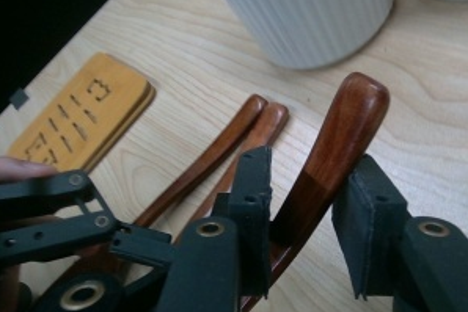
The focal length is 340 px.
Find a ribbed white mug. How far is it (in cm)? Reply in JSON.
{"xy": [310, 8], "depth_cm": 15.9}
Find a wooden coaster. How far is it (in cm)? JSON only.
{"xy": [102, 101], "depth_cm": 29.1}
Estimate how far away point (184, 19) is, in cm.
31.2
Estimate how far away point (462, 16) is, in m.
0.17
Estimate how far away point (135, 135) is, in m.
0.26
